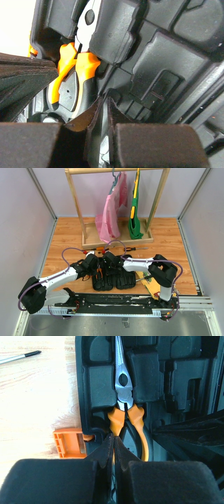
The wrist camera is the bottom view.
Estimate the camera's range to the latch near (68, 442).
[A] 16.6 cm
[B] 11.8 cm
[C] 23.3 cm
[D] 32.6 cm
[A]
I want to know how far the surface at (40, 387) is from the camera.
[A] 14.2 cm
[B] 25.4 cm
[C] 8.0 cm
[A]
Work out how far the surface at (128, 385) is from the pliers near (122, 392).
0.9 cm
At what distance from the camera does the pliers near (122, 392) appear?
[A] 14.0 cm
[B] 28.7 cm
[A]
